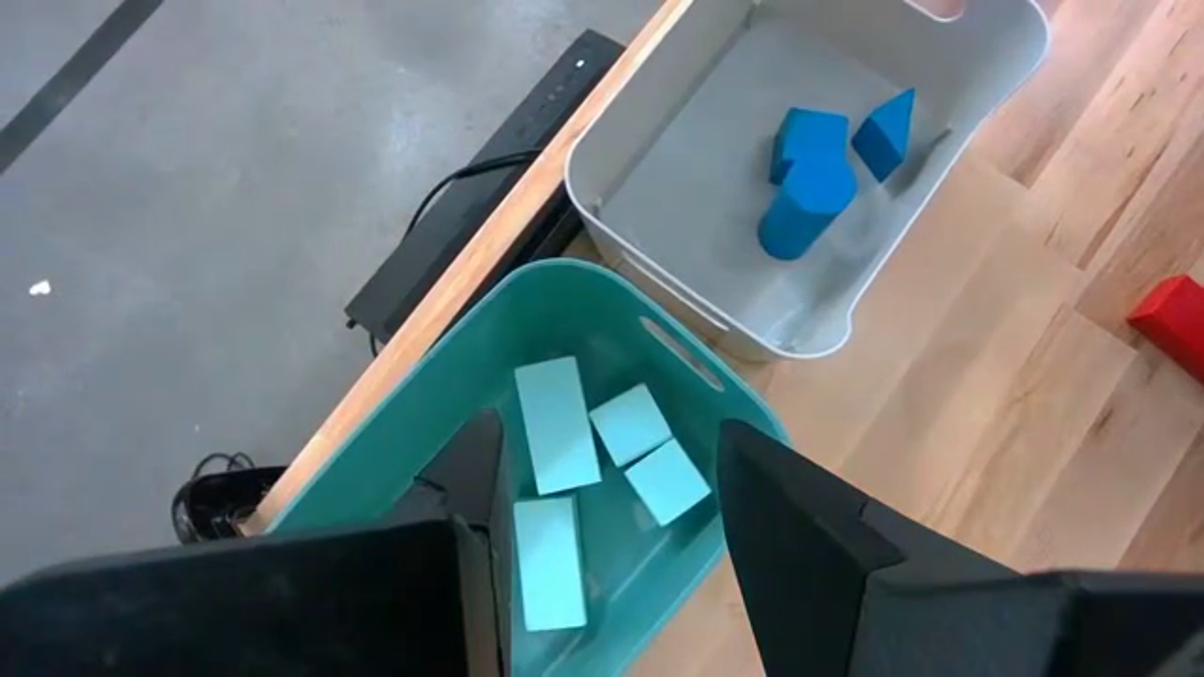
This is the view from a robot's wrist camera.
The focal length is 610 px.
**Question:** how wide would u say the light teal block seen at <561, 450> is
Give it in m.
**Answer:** Around 0.029 m, I'd say.

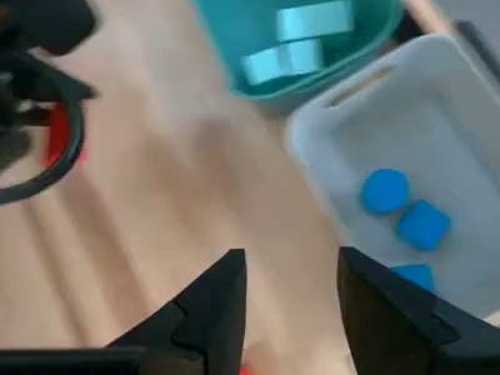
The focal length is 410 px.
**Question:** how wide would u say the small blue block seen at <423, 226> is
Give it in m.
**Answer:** Around 0.032 m, I'd say.

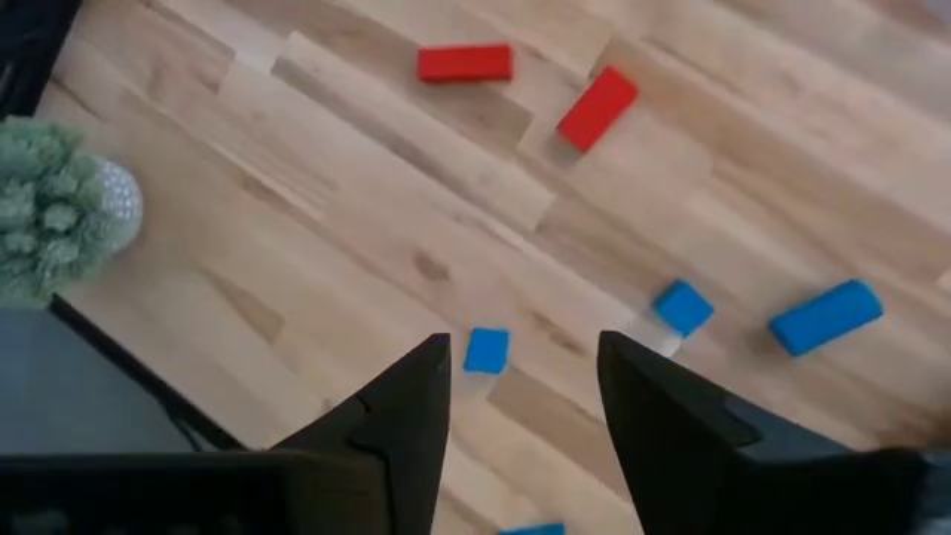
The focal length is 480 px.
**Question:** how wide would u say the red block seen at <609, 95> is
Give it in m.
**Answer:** Around 0.030 m, I'd say.

